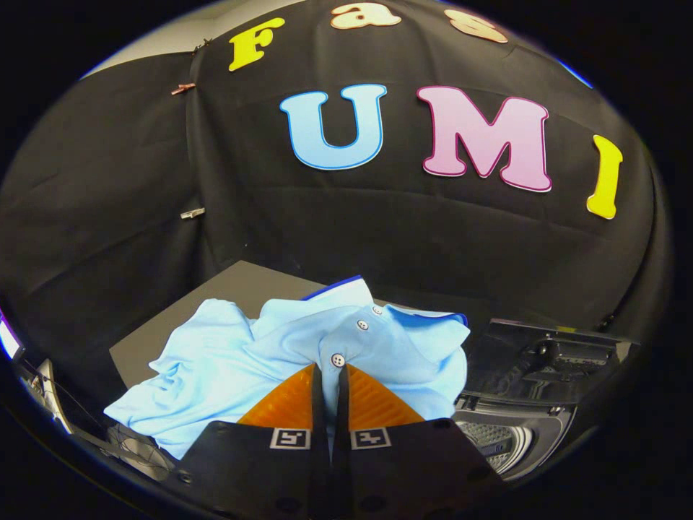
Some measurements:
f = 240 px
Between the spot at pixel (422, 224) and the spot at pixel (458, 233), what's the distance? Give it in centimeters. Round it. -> Roughly 11 cm in a straight line.
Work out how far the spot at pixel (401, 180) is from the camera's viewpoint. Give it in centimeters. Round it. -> About 62 cm.
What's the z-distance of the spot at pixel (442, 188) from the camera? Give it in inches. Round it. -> Roughly 23 in from the viewpoint.
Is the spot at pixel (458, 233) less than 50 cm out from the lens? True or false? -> false
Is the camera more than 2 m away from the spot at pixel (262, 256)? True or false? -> false
